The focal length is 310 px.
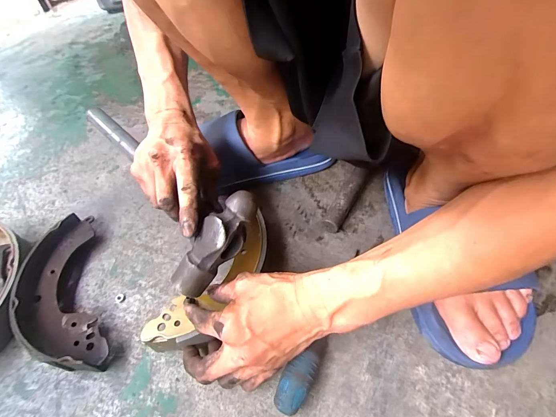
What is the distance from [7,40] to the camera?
92.7 centimetres

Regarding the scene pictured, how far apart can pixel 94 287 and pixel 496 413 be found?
17.74 inches

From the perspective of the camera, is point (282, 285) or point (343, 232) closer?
point (282, 285)

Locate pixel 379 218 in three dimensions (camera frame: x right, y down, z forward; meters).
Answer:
(0.139, 0.014, 0.429)

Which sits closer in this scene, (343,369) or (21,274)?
(343,369)

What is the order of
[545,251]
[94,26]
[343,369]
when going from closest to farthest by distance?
[545,251]
[343,369]
[94,26]

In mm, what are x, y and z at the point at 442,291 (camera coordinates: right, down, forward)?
(126, 64, 239)

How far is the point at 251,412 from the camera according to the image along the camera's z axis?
28.7 centimetres

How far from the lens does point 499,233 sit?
0.720 ft

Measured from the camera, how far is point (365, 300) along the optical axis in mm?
251

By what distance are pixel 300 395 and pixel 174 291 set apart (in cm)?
18.8

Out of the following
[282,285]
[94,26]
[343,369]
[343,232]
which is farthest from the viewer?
[94,26]

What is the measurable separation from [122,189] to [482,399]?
0.527 m

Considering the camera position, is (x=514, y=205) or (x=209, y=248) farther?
(x=209, y=248)

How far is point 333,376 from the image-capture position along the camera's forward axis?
1.004 ft

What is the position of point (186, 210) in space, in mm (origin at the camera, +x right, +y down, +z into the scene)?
(-90, 2, 295)

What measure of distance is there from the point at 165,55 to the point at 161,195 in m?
0.171

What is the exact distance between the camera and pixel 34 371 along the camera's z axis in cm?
31.4

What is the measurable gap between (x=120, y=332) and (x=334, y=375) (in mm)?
241

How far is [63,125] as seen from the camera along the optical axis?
0.602 metres

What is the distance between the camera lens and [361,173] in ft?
1.477

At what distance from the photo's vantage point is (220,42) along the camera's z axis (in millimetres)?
233

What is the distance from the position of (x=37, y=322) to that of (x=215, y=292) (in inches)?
8.16
